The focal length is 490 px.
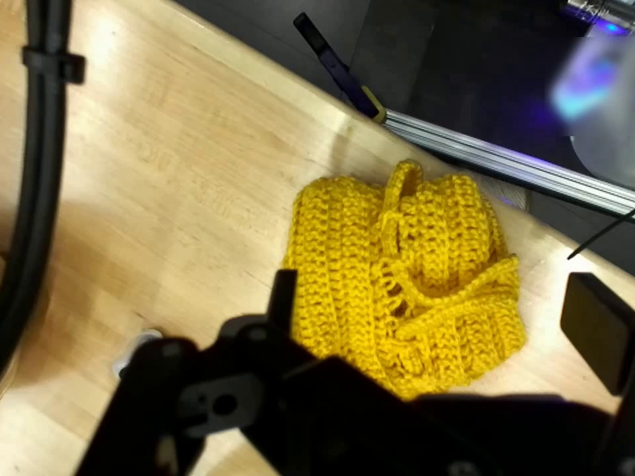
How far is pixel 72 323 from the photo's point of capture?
42.2 cm

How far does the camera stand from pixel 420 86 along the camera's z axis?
1.698 feet

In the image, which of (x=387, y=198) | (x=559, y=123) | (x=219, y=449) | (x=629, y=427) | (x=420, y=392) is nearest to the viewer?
(x=629, y=427)

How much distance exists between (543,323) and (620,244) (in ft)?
3.723

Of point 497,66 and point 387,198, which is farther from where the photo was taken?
point 497,66

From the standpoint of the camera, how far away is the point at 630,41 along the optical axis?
15.71 inches

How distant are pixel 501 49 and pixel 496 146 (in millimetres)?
103

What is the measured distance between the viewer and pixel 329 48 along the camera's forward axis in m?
0.555

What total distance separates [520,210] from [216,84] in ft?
0.800

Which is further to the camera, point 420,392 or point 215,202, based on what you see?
point 215,202

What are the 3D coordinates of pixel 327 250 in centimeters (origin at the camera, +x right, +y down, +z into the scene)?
(0.7, 0.8, 31.7)

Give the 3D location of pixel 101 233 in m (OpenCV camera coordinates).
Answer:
(-0.176, -0.004, 0.407)

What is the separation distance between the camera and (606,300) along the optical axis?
0.435 feet

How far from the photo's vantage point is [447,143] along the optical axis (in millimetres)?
489

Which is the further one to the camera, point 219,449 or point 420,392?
point 219,449

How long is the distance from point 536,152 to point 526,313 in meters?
0.221

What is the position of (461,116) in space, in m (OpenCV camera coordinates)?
(0.154, -0.131, 0.511)

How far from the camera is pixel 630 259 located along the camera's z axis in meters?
1.274

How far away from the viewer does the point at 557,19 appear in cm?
47.4

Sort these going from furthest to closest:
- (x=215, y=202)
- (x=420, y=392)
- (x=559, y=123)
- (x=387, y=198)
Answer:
(x=559, y=123) > (x=215, y=202) > (x=420, y=392) > (x=387, y=198)

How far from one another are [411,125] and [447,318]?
9.96 inches

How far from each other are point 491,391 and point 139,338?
27.9 cm

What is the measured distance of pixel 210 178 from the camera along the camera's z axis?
383mm
